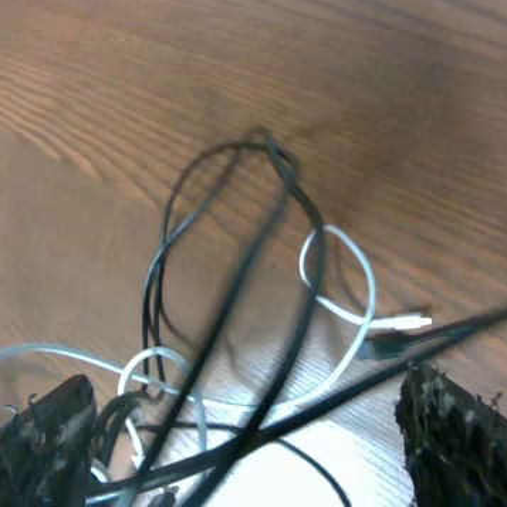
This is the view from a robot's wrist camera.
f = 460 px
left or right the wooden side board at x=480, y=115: right
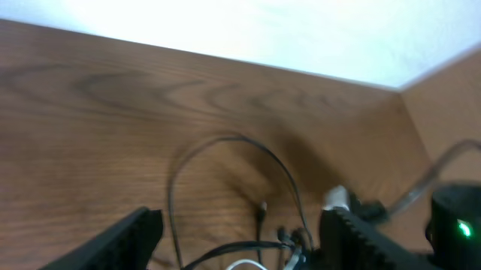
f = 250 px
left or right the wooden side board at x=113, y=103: left
